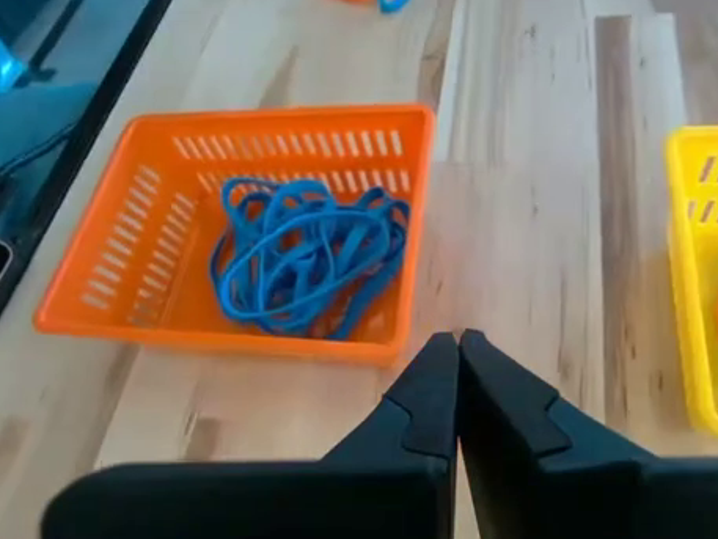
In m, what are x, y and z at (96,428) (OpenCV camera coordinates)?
(-0.122, 0.074, 0.252)

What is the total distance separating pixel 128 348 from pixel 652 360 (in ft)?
0.81

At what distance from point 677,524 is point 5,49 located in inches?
93.34

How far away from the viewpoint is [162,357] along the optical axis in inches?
10.23

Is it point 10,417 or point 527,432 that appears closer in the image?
point 527,432

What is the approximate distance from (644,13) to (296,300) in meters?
0.26

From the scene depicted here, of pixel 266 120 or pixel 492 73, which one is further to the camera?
pixel 492 73

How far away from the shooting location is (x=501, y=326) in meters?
0.22

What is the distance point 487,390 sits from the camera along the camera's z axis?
0.245 feet

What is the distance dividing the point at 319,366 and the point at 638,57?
0.24 metres

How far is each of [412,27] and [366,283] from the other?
0.630ft

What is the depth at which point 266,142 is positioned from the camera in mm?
251

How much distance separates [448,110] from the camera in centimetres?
28.7

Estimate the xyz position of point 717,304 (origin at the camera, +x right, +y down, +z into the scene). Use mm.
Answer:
(149, 14, 197)

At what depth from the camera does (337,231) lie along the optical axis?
0.769ft

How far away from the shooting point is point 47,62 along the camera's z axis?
1912mm

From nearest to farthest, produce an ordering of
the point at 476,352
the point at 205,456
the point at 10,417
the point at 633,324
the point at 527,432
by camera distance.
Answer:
the point at 527,432
the point at 476,352
the point at 633,324
the point at 205,456
the point at 10,417

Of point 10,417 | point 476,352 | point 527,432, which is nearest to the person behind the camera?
point 527,432

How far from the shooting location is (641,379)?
0.641 ft

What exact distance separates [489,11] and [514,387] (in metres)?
0.31

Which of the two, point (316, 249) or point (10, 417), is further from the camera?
point (10, 417)

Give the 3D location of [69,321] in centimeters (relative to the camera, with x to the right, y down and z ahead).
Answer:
(-11.6, 2.1, 21.8)

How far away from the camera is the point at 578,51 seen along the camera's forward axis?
0.28 metres
